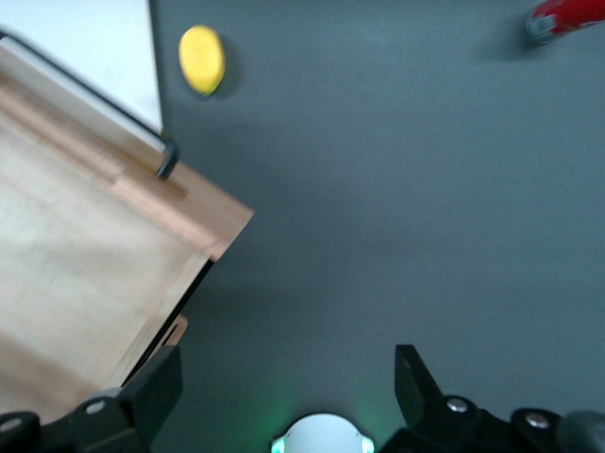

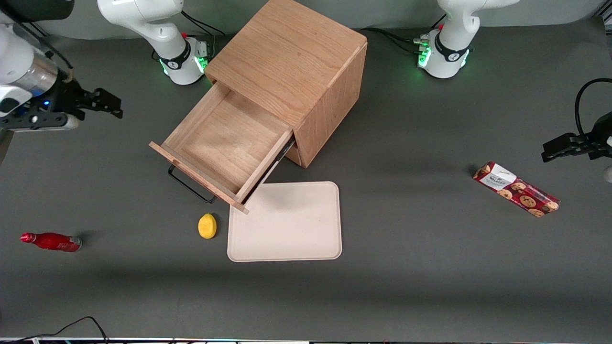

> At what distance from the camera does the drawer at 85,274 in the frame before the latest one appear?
31.1 cm.
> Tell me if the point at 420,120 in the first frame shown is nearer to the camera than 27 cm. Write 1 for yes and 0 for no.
0
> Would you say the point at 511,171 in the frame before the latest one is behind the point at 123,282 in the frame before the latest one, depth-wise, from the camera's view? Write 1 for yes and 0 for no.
1
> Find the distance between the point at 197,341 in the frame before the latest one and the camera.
62.5 cm.
